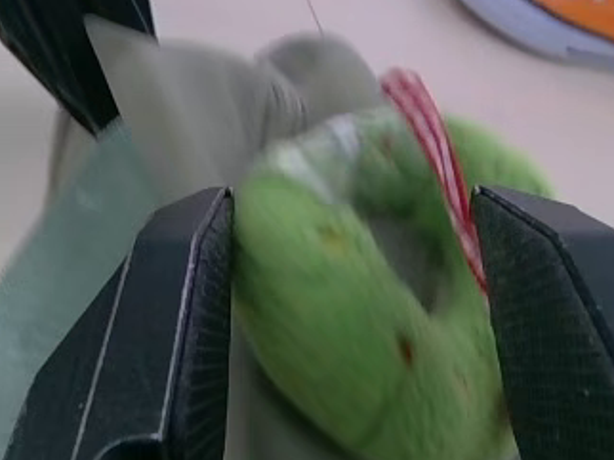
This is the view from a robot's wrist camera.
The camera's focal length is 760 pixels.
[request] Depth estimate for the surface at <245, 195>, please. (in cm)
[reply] Looking through the camera, the surface at <245, 195> is about 10.2 centimetres away.
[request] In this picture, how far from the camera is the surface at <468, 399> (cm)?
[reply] Seen from the camera, the surface at <468, 399> lies at a depth of 10.5 centimetres.
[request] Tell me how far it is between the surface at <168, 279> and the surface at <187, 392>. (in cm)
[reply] distance from the surface at <168, 279> to the surface at <187, 392> is roughly 1.2 centimetres
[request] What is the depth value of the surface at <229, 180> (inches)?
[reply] From the viewpoint of this photo, the surface at <229, 180> is 4.8 inches away.
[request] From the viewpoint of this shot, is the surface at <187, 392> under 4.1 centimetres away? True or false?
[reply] false
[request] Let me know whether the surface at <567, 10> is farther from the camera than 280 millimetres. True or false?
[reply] true
